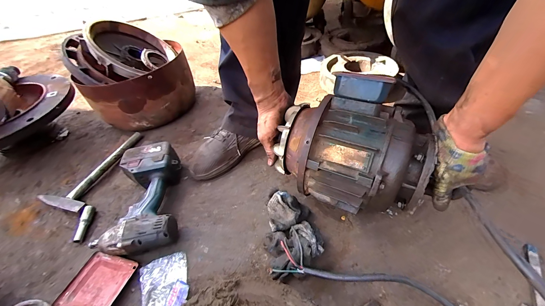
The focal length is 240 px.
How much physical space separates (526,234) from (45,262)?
0.893 metres

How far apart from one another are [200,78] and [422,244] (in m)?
0.897

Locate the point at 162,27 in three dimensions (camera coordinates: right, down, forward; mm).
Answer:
(-747, -852, 1600)

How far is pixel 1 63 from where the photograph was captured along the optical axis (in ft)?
4.250

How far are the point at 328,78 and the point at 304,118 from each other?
0.405 meters

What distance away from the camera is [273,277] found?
388mm

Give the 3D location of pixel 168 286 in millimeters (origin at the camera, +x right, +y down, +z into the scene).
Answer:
(-176, 225, 398)

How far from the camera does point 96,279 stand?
0.423 m

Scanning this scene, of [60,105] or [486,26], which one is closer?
[486,26]

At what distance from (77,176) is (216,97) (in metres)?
0.471

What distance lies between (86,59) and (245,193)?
0.531 metres

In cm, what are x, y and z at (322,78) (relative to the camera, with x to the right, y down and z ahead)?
(17.1, -25.5, 80.3)

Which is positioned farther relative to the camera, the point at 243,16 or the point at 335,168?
the point at 335,168

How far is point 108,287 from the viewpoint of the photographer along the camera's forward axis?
1.358 ft

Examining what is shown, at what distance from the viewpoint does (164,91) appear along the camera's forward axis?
670 millimetres

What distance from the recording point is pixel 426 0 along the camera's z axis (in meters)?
0.392

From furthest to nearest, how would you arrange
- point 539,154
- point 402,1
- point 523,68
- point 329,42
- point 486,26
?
point 329,42
point 539,154
point 402,1
point 486,26
point 523,68

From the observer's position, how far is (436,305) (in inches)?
13.86

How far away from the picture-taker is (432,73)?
0.461m

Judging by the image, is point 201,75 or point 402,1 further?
point 201,75

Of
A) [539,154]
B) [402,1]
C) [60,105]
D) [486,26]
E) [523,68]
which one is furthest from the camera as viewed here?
[60,105]

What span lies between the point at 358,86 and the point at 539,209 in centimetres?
43.0

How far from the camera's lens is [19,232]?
52.4cm
